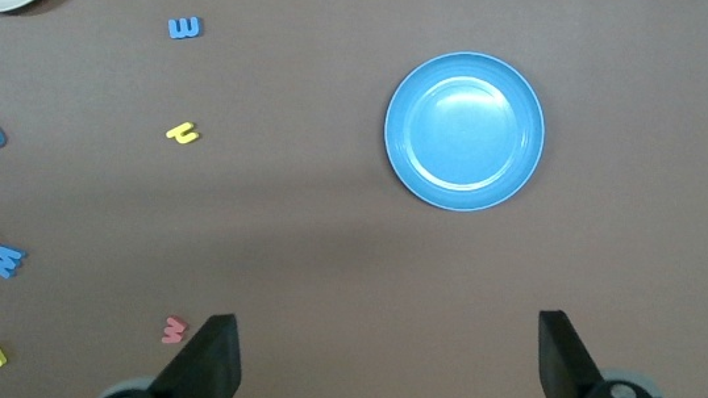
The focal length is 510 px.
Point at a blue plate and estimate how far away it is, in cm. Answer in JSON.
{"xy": [463, 116], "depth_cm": 64.7}
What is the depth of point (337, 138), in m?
0.650
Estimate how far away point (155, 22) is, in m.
0.637
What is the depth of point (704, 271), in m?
0.667
